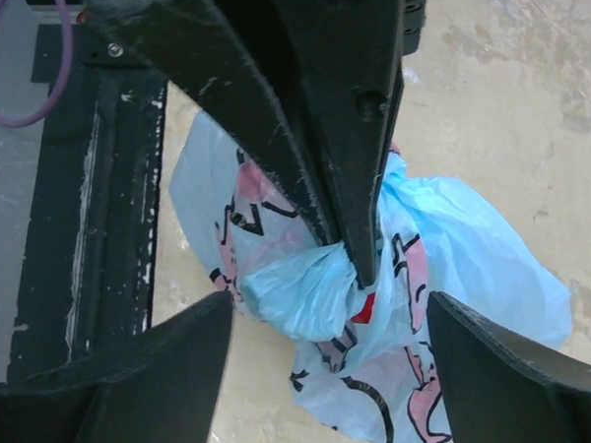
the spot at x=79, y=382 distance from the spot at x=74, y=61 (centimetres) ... 45.9
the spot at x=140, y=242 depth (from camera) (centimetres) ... 40.4
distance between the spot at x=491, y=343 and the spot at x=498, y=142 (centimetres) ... 37.8
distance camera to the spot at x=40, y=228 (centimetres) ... 40.7
